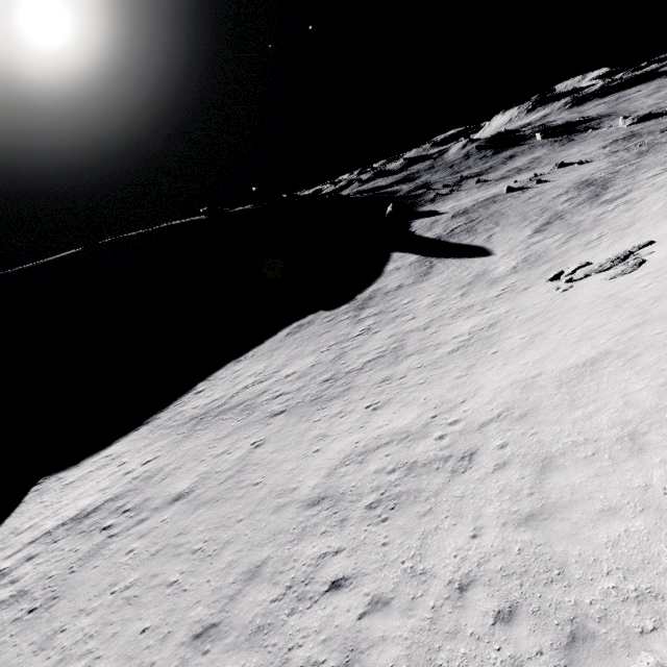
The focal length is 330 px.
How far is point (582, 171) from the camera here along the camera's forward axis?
4925 centimetres

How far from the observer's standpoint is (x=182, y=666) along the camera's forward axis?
8.62m

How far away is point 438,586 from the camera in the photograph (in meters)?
7.94

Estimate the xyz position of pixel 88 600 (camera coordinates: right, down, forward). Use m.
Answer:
(-8.93, 9.73, 12.14)

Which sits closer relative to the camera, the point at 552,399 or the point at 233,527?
the point at 552,399

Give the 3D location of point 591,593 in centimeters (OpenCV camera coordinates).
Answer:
(498, 502, 644)

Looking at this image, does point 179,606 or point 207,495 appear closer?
point 179,606

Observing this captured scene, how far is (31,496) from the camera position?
25109 mm

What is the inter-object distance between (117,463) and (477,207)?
2202 inches

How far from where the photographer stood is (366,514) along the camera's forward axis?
10.8 meters

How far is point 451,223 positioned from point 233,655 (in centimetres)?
5355

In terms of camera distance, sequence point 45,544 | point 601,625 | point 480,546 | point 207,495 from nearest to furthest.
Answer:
point 601,625, point 480,546, point 207,495, point 45,544

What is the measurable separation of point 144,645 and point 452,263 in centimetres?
3749

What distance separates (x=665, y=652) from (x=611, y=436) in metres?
5.05

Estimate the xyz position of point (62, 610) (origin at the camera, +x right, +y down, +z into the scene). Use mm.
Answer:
(-9972, 10164, 12250)

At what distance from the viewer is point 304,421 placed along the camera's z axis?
18078 millimetres

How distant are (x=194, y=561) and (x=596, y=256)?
27.5m

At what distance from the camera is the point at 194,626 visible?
951 cm

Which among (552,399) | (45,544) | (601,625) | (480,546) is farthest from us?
(45,544)

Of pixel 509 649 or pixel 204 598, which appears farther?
pixel 204 598

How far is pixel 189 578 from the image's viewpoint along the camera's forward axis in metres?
11.2

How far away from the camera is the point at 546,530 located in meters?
7.86

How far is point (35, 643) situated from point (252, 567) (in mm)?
8061
